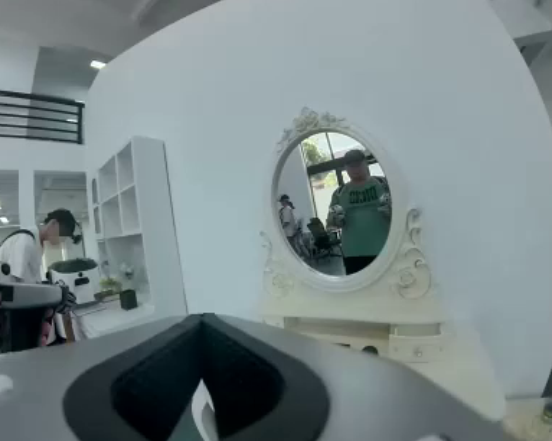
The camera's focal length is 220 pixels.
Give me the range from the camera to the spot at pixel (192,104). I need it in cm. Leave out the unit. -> 113.6
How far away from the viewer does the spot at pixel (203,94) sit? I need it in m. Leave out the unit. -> 1.088
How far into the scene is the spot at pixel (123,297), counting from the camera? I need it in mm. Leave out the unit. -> 1087
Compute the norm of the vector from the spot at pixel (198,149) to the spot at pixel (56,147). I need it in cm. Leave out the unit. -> 278.8
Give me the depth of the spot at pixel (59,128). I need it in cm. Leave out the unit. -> 219.0
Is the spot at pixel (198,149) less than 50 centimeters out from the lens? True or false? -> false
